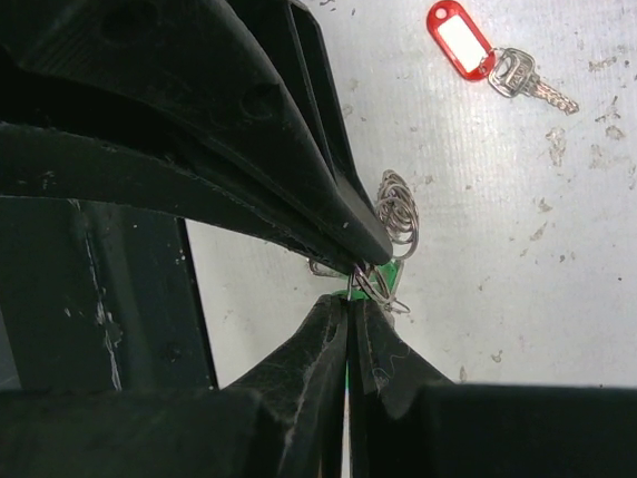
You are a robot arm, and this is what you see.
depth margin the point at (450, 65) over the point at (160, 105) = 7.4 in.
distance camera to the point at (483, 169) = 10.8 in.
distant one of the point at (193, 348), the point at (152, 194) = The point at (193, 348).
the point at (152, 194) distance from the point at (193, 348) = 9.2 in.
the point at (448, 234) depth = 11.1 in.
the point at (160, 105) to the point at (483, 169) straight line = 9.0 in.
distance from camera to the point at (529, 325) = 11.1 in.
